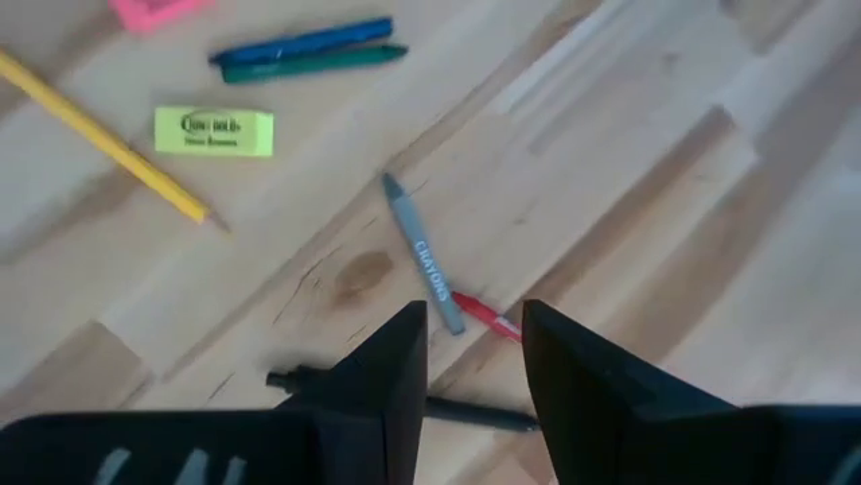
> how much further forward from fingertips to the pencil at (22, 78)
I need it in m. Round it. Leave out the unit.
0.10
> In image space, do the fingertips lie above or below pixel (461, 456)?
above
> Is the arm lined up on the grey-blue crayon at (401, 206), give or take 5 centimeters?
yep
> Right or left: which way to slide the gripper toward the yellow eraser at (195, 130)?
left
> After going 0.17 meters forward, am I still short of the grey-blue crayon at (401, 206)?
nope
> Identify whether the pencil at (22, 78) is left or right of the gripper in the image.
left
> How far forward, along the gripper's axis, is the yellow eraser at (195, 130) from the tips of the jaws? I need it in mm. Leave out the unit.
109
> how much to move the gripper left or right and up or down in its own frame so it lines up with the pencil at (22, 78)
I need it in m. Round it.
left 0.19 / up 0.06
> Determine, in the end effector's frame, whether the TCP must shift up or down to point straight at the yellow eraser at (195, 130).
up
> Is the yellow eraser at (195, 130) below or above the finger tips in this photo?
above
